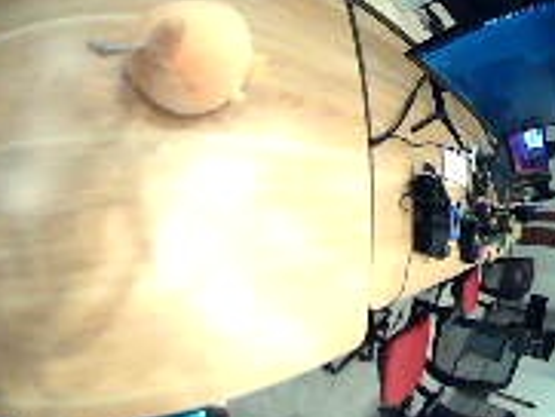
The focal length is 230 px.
As far as I can tell, pixel (124, 262) is 19 centimeters from the camera.
In this image, the depth of pixel (225, 378) is roughly 23 centimeters.
In the comparison between pixel (289, 394) and pixel (75, 234), the closer to the camera is pixel (75, 234).
From where the picture was taken, pixel (133, 378) is about 18 centimeters away.
The photo places pixel (476, 314) at a depth of 258 centimeters.
Going straight from pixel (289, 394) to pixel (124, 262) covers 138 centimeters.
The camera sees pixel (409, 124) at a depth of 53 centimeters.
A straight line from pixel (409, 124) to pixel (476, 314) would be 388 centimeters long.
